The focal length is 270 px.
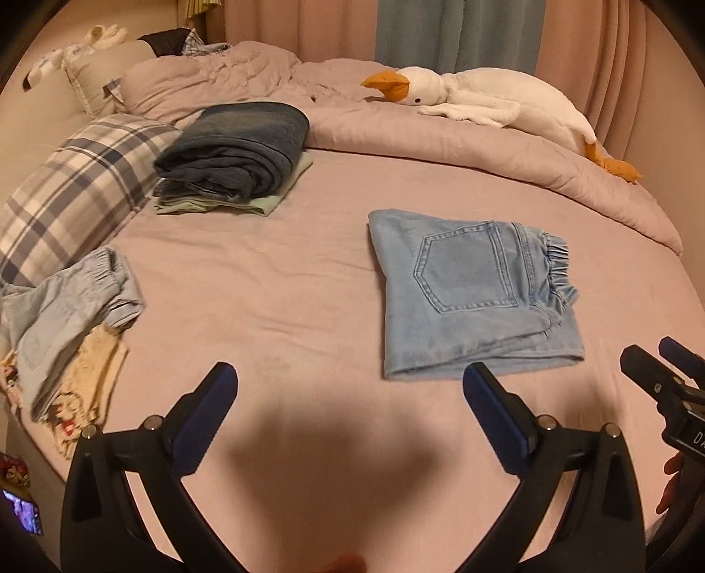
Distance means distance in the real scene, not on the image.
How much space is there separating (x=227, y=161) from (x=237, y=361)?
25.7 centimetres

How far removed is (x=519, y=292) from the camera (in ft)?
0.816

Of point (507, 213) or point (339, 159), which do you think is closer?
point (507, 213)

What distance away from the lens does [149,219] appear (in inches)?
14.15

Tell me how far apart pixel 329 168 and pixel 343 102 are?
278mm

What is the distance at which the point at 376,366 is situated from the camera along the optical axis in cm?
22.5

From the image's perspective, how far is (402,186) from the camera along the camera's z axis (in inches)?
16.15

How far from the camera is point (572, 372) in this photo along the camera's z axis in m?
0.210

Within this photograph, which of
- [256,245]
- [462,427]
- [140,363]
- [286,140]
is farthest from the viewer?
[286,140]

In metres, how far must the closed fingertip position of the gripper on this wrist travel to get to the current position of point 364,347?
0.108

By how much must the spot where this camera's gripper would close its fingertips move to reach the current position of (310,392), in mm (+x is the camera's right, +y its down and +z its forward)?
(-35, 50, 78)

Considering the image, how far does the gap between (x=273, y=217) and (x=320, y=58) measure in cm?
111.7

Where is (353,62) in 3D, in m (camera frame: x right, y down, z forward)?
(-0.002, -0.866, 0.773)

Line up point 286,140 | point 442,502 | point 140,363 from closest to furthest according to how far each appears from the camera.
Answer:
1. point 442,502
2. point 140,363
3. point 286,140

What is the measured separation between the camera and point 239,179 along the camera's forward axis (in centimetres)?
31.1

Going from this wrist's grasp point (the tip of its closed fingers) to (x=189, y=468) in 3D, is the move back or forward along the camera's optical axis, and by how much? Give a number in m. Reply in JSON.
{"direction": "back", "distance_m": 0.071}

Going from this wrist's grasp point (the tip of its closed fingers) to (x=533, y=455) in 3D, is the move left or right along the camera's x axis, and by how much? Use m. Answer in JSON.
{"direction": "right", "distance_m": 0.054}

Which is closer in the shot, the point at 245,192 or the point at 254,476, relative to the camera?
the point at 254,476

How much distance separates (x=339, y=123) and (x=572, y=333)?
50.1 cm

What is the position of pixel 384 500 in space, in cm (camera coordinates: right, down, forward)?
(2.2, 15.6, 15.3)

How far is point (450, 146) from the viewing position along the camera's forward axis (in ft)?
1.442

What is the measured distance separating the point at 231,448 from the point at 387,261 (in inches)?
8.87

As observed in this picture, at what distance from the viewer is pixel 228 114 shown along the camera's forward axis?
1.159 feet

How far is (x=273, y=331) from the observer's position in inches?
9.58

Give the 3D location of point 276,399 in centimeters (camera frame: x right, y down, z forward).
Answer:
(-6.3, 9.2, 20.3)

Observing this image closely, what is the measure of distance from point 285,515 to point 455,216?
0.402 meters

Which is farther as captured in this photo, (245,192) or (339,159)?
(339,159)
